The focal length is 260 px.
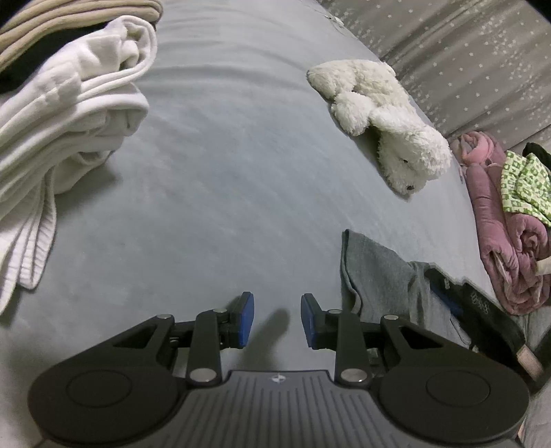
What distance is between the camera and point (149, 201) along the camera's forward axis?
0.500 ft

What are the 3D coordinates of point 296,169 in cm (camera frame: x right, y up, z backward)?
(1.8, 6.9, -24.9)

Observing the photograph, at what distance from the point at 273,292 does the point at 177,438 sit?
0.148m

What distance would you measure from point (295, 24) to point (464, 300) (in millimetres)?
677

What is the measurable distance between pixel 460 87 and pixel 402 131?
2.054 meters

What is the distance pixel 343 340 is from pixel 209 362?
0.144 ft

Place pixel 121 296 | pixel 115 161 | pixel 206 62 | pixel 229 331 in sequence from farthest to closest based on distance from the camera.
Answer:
1. pixel 206 62
2. pixel 115 161
3. pixel 121 296
4. pixel 229 331

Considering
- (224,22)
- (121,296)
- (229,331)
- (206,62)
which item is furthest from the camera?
(224,22)

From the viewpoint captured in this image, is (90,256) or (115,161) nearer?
(90,256)

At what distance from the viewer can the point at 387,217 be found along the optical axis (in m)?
0.331

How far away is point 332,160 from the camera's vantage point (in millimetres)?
296

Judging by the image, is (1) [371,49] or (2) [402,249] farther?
(1) [371,49]

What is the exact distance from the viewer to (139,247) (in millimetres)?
139

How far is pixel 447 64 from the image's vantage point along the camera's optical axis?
136.8cm

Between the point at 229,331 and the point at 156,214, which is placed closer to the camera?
the point at 229,331

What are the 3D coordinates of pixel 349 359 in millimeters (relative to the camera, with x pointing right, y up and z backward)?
(21, -36, -68)

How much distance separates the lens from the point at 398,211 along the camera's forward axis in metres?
0.362

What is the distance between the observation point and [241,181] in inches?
8.00

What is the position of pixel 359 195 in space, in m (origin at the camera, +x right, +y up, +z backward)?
(0.101, 0.053, -0.304)

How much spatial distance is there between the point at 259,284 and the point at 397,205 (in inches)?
11.30

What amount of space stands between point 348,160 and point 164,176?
241 millimetres

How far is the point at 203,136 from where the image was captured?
196mm

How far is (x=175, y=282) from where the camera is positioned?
0.146m
